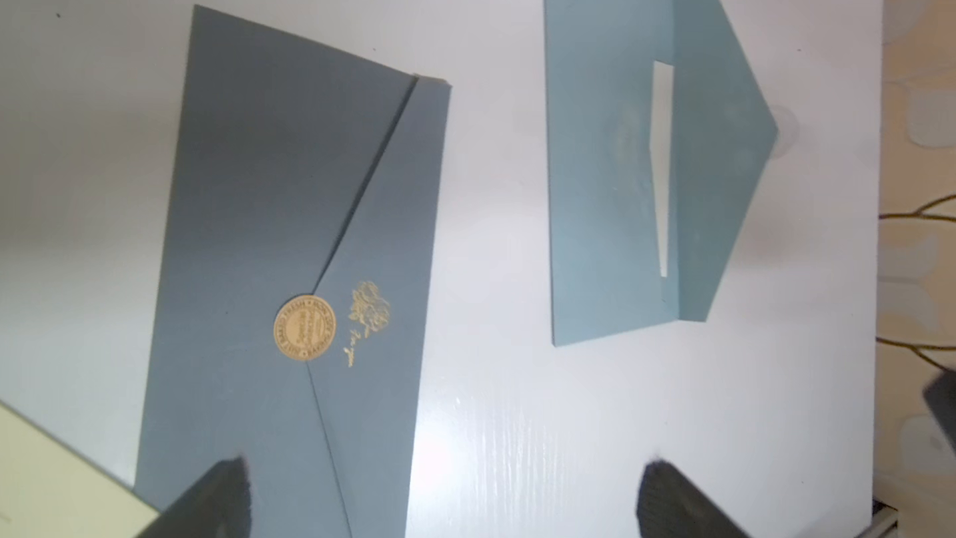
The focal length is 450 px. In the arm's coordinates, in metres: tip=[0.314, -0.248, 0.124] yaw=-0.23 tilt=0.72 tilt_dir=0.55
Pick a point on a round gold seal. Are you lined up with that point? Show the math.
Round gold seal: at (307, 318)
Going straight down, the gripper lands at: (308, 365)
Gap right in the image ≈ 0.000 m
Gap up in the image ≈ 0.018 m
Image right, in the arm's axes = (cos(yaw), sin(yaw)) = (cos(-0.23), sin(-0.23)) = (0.974, -0.228)
Image up, in the arm's axes = (-sin(yaw), cos(yaw)) = (0.228, 0.974)
Move = gap right × image right + gap up × image up = 0.000 × (0.974, -0.228) + 0.018 × (0.228, 0.974) = (0.004, 0.018) m
Goal = tip + move = (0.314, -0.248) + (0.004, 0.018) = (0.318, -0.230) m
Length of the move = √(0.004² + 0.018²) = 0.018 m
Lined up (within 0.02 m)? 0.018 < 0.02, so yes
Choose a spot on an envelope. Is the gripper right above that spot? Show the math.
Envelope: at (311, 131)
Going straight down, the gripper lands at: (308, 365)
Gap right in the image ≈ 0.000 m
Gap up in the image ≈ 0.091 m
Image right, in the arm's axes = (cos(yaw), sin(yaw)) = (cos(-0.23), sin(-0.23)) = (0.974, -0.228)
Image up, in the arm's axes = (-sin(yaw), cos(yaw)) = (0.228, 0.974)
Move = gap right × image right + gap up × image up = 0.000 × (0.974, -0.228) + 0.091 × (0.228, 0.974) = (0.021, 0.089) m
Goal = tip + move = (0.314, -0.248) + (0.021, 0.089) = (0.335, -0.159) m
Length of the move = √(0.021² + 0.089²) = 0.091 m
Lined up (within 0.02 m)? 0.091 ≥ 0.02, so no
